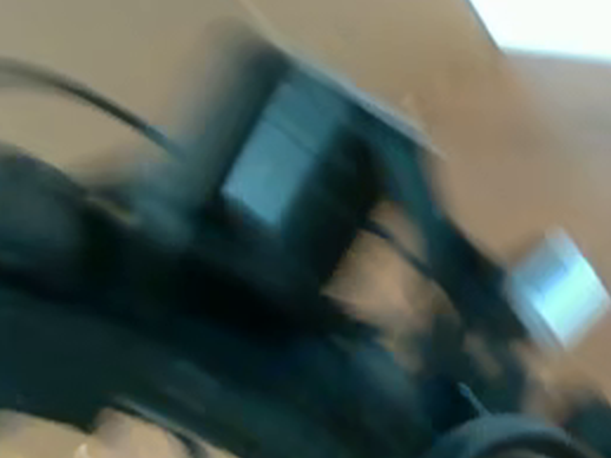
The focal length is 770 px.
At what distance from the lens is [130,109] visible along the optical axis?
0.82 meters

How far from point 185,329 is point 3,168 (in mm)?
67

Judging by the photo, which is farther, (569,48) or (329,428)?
(569,48)

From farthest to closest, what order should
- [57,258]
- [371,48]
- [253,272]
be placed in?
[371,48]
[253,272]
[57,258]

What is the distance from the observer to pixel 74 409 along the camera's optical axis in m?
0.21

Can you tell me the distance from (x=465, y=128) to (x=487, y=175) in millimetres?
113

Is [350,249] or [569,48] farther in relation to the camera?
[569,48]

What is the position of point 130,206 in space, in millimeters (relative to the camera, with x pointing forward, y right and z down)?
(216, -48, -6)

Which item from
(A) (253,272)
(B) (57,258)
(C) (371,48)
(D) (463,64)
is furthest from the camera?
(D) (463,64)

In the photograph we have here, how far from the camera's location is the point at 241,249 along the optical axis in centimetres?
22.0

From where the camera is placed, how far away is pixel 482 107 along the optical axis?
0.92 m

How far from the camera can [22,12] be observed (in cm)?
75.8

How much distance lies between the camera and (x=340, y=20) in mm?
890

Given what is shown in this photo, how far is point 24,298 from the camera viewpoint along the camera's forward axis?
197 millimetres

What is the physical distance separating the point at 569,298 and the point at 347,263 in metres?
0.11

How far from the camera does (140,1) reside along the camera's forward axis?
0.80 metres

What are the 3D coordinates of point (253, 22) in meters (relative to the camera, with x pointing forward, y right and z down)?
(0.850, -0.054, -0.222)

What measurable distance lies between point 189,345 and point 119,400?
24 millimetres

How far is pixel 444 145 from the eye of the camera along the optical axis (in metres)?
0.92

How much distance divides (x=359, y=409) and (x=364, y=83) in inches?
28.90

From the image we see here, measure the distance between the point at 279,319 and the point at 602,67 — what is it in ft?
2.33

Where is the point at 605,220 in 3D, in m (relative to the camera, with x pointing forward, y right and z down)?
(0.657, 0.262, -0.007)

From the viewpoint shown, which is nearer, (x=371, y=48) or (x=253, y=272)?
(x=253, y=272)
